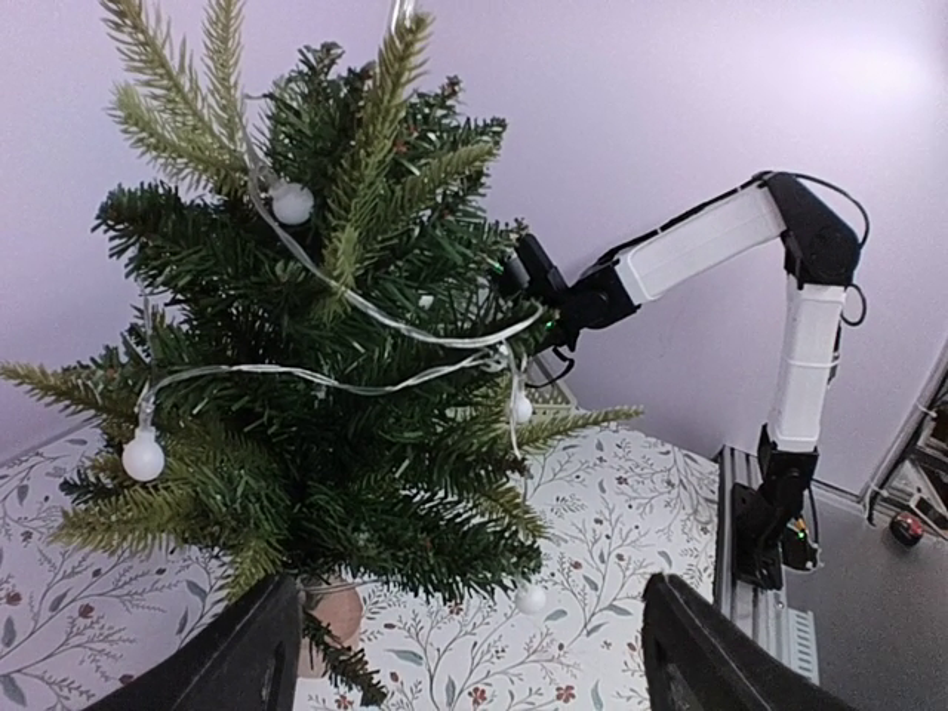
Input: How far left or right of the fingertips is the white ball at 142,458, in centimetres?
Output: Left 11.3 centimetres
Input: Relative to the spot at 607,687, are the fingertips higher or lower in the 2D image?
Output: Higher
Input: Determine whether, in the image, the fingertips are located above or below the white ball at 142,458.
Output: Below
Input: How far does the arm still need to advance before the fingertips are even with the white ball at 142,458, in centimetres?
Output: 5.3 centimetres
